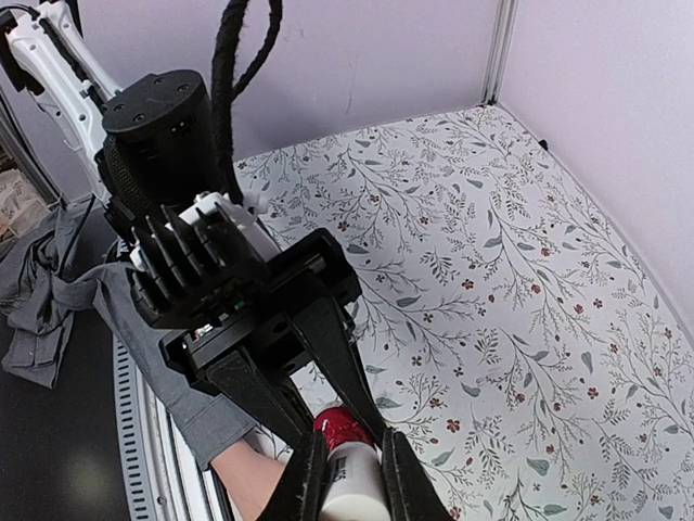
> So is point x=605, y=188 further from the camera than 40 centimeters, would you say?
yep
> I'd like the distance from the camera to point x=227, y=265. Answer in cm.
Somewhere near 8.8 centimeters.
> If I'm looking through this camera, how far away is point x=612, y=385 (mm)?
Estimated at 394 millimeters.
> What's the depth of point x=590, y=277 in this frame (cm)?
Roughly 49.3 centimeters.
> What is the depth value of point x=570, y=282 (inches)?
Close to 19.3 inches.
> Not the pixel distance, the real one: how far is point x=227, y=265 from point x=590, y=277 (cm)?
57.6 centimeters or so.
